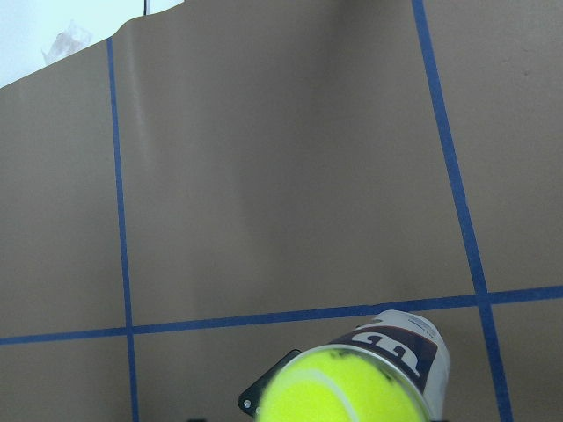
depth at the surface at (230, 55) ... 481 millimeters
straight-line distance the surface at (522, 298) to the surface at (110, 222) ... 474 millimeters
the surface at (110, 222) camera range ... 536 millimeters
